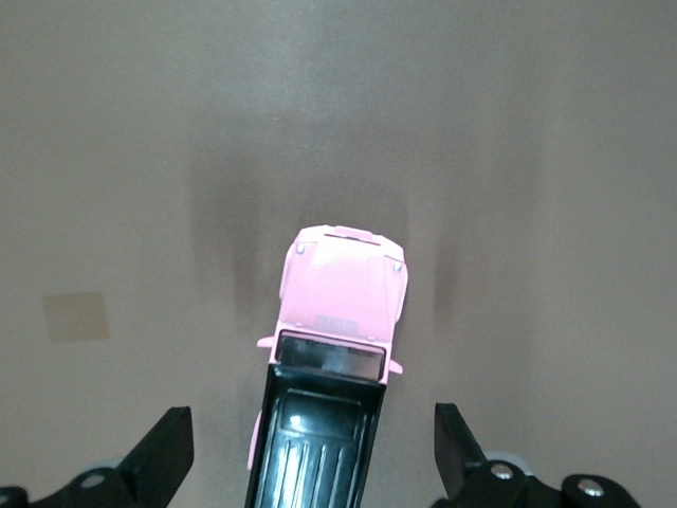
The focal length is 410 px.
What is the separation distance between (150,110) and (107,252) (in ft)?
0.225

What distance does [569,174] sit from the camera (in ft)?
0.610

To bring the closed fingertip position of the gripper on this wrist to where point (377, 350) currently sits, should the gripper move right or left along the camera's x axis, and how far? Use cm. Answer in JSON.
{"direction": "right", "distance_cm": 2.4}

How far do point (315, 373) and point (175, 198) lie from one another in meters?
0.104

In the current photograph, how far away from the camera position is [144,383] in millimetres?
198

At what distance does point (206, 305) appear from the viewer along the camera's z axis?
194 millimetres

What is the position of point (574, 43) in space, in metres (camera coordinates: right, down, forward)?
(0.103, -0.095, 0.180)

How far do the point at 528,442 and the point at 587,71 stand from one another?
17.6cm

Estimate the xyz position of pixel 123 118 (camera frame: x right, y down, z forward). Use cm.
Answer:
(-9.9, -6.4, 18.4)

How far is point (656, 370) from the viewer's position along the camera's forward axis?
7.70 inches

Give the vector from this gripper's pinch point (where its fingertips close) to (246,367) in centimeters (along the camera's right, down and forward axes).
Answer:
(-3.5, -1.0, 3.3)

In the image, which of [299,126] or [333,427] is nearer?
[333,427]

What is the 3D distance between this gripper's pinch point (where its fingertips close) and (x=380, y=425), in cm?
5.0

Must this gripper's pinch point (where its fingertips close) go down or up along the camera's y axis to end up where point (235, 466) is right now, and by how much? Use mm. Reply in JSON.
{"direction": "down", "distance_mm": 41}

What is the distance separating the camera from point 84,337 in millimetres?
196

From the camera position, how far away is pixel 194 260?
191 millimetres

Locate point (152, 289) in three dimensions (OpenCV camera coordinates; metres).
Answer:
(-0.089, 0.015, 0.193)

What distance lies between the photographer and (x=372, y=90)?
0.182 meters

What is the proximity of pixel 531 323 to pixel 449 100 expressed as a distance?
110 mm

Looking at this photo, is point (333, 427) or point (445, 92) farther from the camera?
point (445, 92)

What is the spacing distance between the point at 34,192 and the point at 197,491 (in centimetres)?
16.4

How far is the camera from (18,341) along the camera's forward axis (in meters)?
0.196

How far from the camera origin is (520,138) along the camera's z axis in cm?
18.4

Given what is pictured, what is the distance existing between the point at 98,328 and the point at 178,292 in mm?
43
